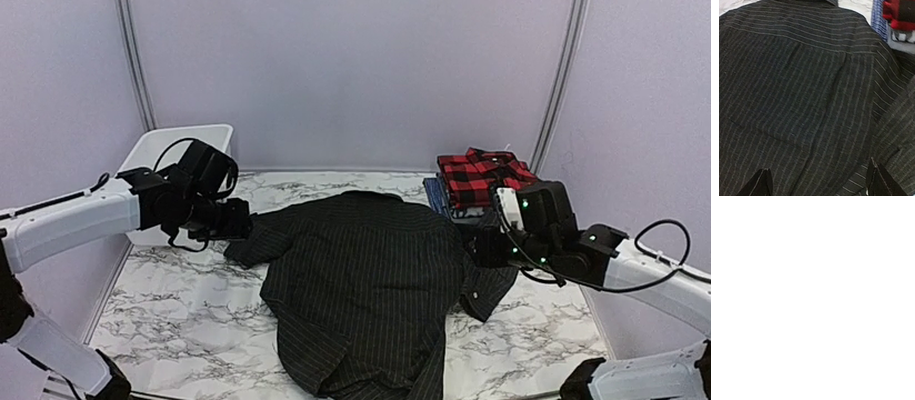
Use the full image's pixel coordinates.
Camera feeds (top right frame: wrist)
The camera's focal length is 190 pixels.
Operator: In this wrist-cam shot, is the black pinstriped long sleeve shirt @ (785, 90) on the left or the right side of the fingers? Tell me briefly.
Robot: Left, that's it.
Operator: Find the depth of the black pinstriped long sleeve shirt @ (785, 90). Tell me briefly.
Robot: Approximately 0.310 m.
